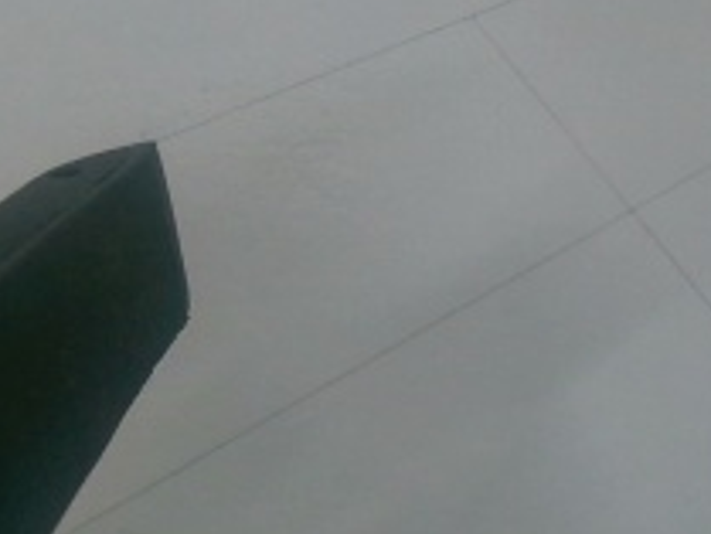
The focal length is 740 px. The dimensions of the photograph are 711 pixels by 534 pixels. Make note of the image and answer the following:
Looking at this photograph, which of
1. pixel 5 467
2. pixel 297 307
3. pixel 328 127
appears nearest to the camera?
pixel 5 467

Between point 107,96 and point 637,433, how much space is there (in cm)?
18.8

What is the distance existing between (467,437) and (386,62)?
0.13 meters

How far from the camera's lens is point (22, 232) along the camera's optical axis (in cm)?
7.2

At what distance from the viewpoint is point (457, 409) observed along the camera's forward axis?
0.20 meters

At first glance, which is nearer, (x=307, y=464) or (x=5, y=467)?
(x=5, y=467)

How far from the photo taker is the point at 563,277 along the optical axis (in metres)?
0.21

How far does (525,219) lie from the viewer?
0.722ft

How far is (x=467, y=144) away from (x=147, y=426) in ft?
0.40

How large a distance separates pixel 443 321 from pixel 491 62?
0.318 ft

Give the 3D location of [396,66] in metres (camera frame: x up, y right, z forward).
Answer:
(0.068, 0.014, 0.248)

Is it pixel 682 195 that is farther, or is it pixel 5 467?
pixel 682 195

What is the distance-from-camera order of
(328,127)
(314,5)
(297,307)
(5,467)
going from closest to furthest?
(5,467) < (297,307) < (328,127) < (314,5)

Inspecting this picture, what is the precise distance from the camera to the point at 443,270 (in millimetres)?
214

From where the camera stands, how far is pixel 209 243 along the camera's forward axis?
0.22 metres

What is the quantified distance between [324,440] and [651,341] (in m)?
0.09

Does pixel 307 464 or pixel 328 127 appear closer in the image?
pixel 307 464

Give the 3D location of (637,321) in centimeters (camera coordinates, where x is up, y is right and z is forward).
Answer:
(-1.6, 8.2, 20.4)

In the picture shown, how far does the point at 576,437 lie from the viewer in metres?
0.19

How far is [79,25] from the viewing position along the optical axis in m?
0.26

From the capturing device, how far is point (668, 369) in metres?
0.20

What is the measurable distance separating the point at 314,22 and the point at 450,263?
0.10 meters

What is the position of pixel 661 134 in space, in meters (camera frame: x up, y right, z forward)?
(0.044, 0.102, 0.232)
